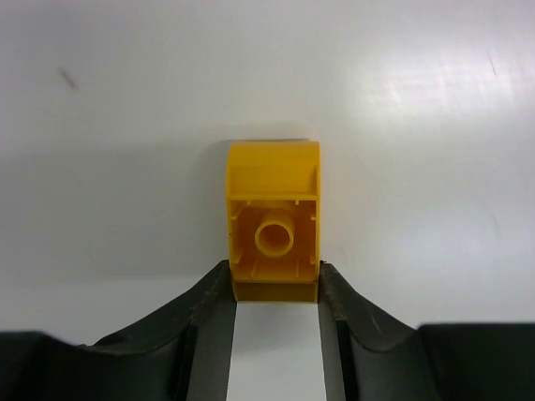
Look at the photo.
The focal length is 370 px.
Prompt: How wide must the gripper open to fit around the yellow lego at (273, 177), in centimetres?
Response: 3.1 cm

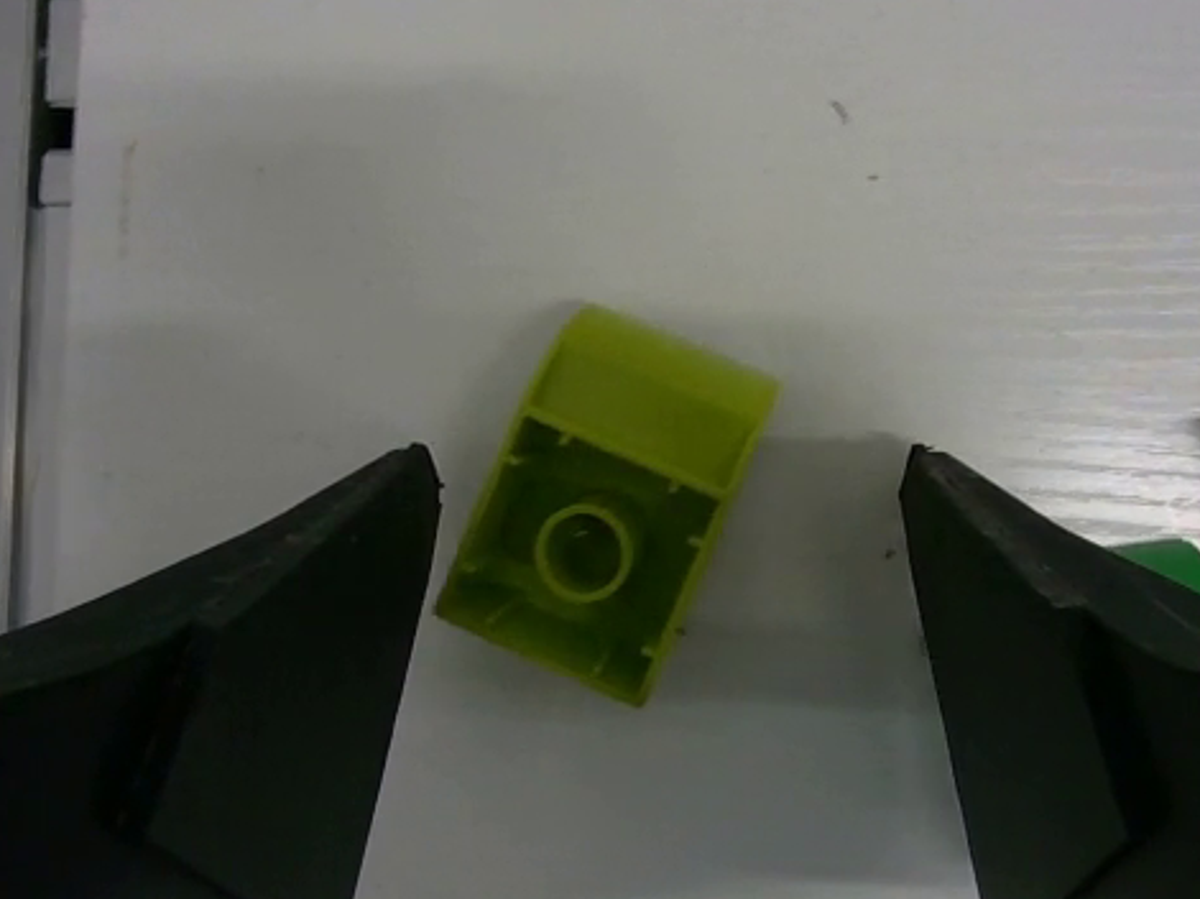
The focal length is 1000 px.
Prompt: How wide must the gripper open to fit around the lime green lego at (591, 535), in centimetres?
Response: 3.1 cm

